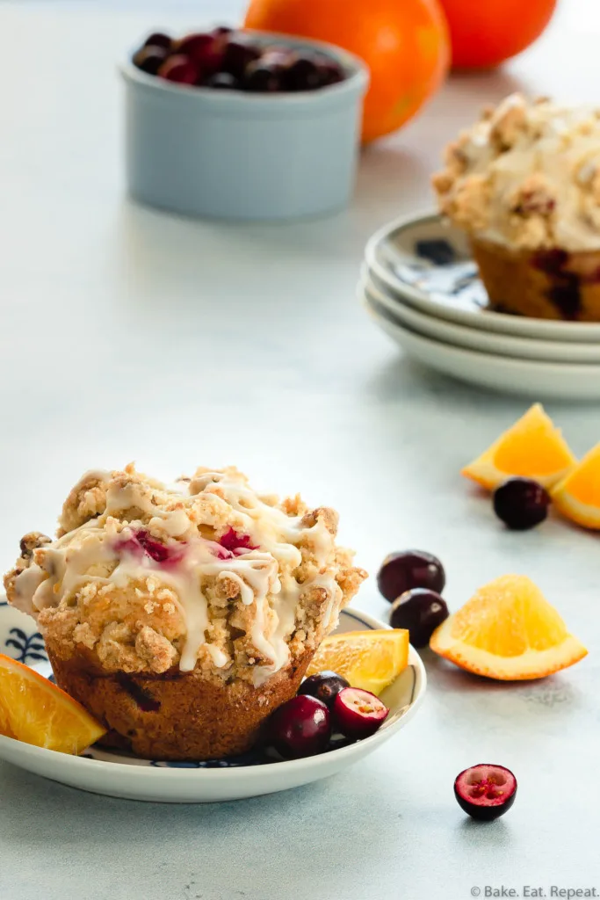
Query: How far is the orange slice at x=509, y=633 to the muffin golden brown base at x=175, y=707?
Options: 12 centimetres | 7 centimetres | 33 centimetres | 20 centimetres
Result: 12 centimetres
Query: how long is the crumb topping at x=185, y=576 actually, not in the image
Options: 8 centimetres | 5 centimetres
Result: 8 centimetres
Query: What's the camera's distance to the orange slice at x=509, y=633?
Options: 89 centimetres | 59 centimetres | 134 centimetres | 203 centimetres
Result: 59 centimetres
